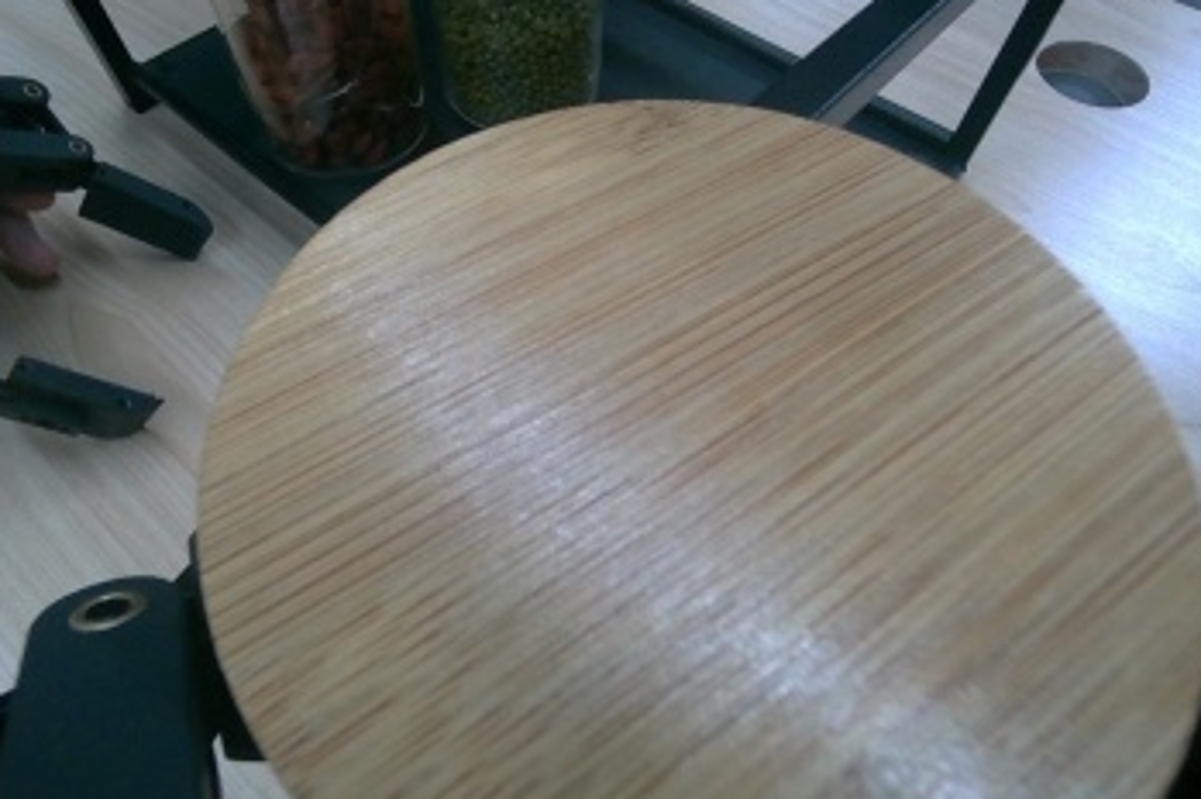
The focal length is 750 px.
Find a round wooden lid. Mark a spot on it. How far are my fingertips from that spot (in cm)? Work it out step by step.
Where the fingertips would meet: pixel (636, 439), depth ~ 11.2 cm
Round wooden lid: pixel (710, 466), depth ~ 6.5 cm
Forward = object depth - fingertip depth = 6.5 - 11.2 = -4.7 cm
Right of the fingertips ~ 0.3 cm
Down from the fingertips ~ 0.0 cm
Distance = sqrt(forward**2 + right**2 + down**2) = sqrt((-4.7)**2 + 0.3**2 + 0.0**2) = 4.7 cm
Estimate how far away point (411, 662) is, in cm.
5.8
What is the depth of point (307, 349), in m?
0.071
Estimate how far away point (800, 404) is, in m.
0.068
